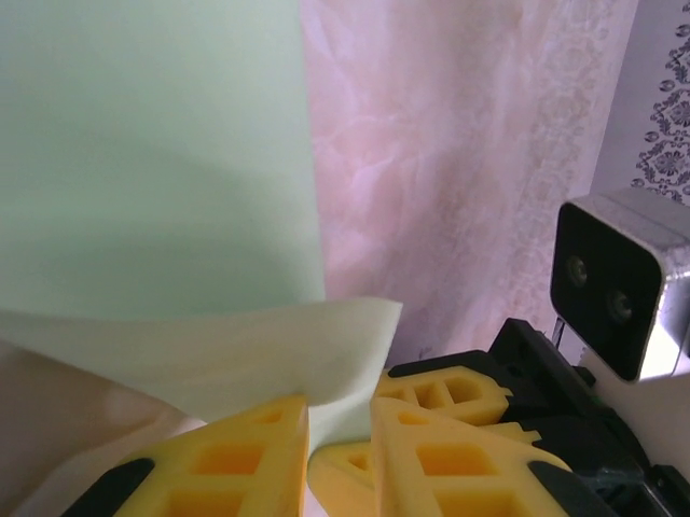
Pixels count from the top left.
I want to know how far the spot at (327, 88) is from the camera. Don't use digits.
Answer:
ten centimetres
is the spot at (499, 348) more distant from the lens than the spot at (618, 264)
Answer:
yes
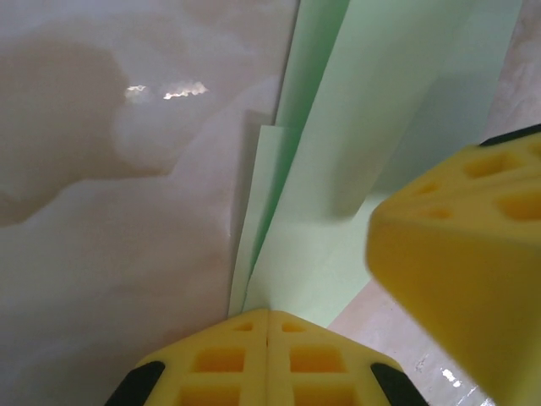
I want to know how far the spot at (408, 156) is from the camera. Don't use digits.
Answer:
eleven centimetres
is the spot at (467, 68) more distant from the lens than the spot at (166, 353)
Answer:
yes
